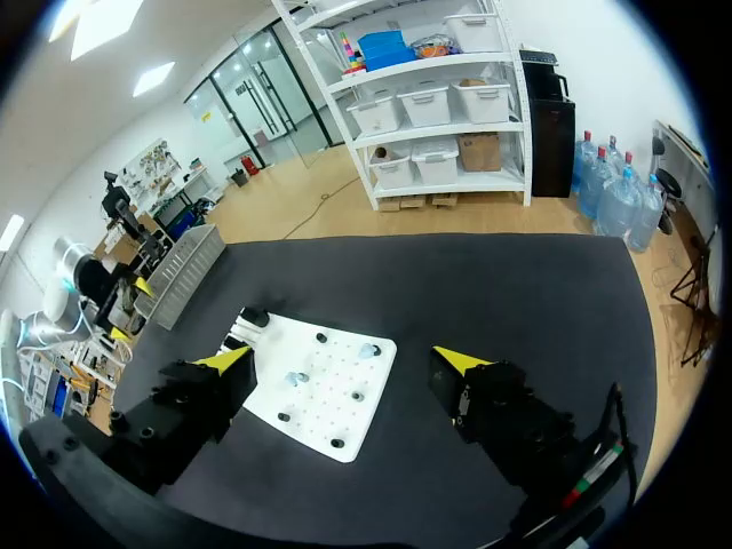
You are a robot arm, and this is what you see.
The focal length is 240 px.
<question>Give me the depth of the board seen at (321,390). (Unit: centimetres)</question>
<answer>Approximately 26.8cm.</answer>
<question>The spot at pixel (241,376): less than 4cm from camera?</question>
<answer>No.</answer>
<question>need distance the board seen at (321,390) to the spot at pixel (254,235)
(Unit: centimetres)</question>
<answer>Approximately 234.4cm.</answer>
